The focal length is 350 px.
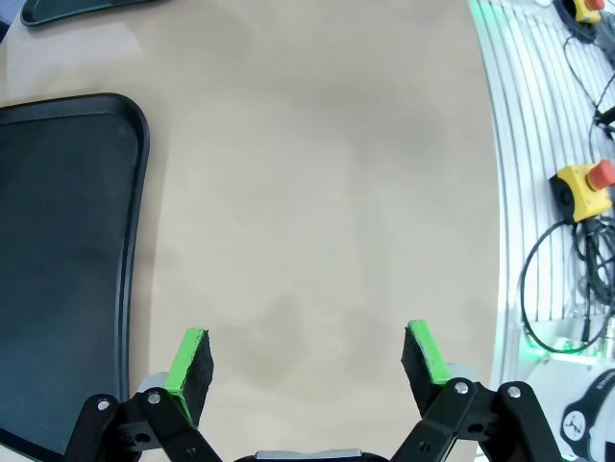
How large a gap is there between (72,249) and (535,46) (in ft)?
2.543

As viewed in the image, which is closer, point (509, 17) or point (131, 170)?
point (131, 170)

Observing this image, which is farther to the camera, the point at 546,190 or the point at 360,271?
the point at 546,190

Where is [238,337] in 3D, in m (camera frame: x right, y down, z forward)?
(-0.051, 0.075, 0.253)

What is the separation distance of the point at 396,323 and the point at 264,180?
0.154 m

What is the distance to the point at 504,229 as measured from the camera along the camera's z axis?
43.1 centimetres

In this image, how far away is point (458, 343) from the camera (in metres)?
0.264

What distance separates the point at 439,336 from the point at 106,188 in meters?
0.303

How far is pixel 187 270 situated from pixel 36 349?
169 millimetres

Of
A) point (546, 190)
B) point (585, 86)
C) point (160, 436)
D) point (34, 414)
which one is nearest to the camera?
point (160, 436)

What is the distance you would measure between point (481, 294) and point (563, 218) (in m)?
0.300

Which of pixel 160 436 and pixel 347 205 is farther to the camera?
pixel 347 205

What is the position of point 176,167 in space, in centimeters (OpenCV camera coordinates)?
(-10.6, -5.7, 26.7)

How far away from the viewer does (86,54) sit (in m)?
0.277

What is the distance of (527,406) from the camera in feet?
0.259

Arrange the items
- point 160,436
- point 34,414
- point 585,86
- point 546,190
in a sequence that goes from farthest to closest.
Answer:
point 585,86
point 546,190
point 34,414
point 160,436

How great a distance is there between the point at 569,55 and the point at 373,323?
706 mm

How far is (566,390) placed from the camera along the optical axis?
0.317 m

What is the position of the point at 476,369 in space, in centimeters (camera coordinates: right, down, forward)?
(14.7, 11.4, 26.3)

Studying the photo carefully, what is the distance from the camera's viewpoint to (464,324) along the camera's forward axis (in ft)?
0.875

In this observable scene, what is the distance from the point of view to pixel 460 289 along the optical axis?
10.65 inches

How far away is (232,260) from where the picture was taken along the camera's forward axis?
26.1 cm

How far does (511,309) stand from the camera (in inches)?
16.23
